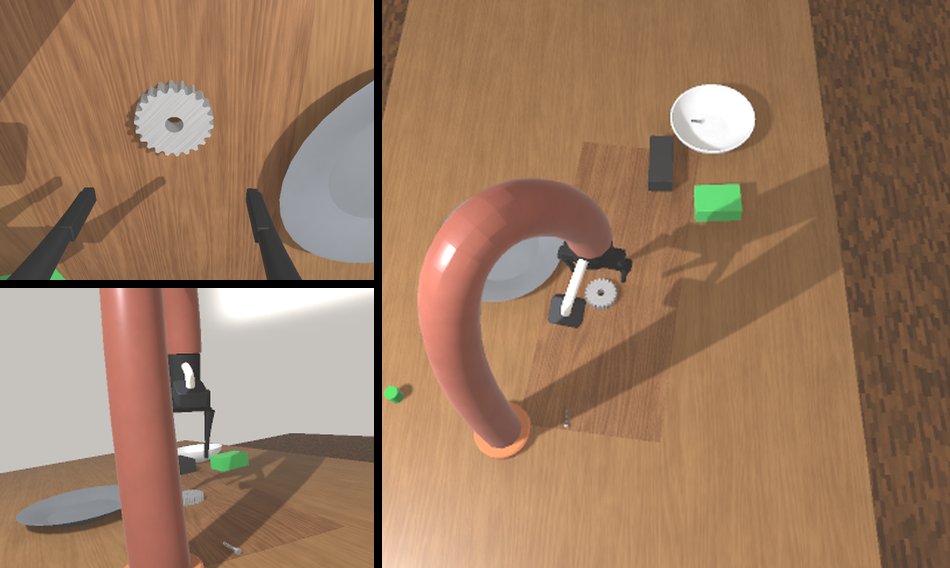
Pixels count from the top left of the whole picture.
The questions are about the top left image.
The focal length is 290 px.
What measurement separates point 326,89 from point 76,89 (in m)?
0.177

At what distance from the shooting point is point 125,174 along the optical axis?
248mm

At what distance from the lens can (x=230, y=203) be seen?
272 millimetres

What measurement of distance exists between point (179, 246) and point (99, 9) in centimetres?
23.6

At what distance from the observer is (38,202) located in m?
0.263

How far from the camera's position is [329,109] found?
218 mm

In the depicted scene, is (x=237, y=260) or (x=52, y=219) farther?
(x=237, y=260)

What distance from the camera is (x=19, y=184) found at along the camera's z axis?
25.0 cm

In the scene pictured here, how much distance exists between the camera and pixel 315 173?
24.0 cm

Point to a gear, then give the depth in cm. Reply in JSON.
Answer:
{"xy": [173, 106], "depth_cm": 19.6}

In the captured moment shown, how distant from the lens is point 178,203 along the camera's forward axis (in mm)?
270

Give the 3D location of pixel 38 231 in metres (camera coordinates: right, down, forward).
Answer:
(-0.142, 0.088, 0.286)

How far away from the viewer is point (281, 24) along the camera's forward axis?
18.1 cm

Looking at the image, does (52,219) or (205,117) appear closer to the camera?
(205,117)

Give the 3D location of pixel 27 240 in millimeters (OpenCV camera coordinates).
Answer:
(-156, 99, 293)

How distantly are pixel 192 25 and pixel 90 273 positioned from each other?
0.287 metres

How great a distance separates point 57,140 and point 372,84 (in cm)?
22.6
